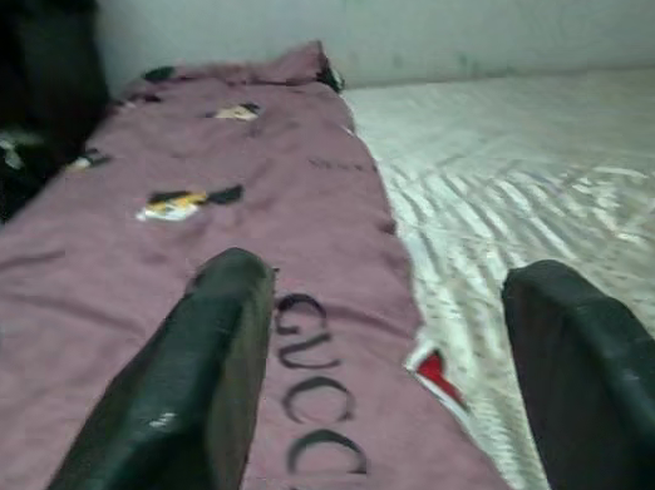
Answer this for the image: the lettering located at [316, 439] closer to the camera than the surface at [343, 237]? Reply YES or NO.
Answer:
YES.
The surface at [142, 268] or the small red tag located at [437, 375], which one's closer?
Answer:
The small red tag located at [437, 375].
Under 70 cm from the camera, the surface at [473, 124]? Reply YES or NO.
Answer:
NO.
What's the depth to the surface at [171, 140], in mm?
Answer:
~898 mm.
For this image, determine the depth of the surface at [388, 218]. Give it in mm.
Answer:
~553 mm.
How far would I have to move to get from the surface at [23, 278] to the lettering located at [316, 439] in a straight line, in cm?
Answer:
~36.7 cm.
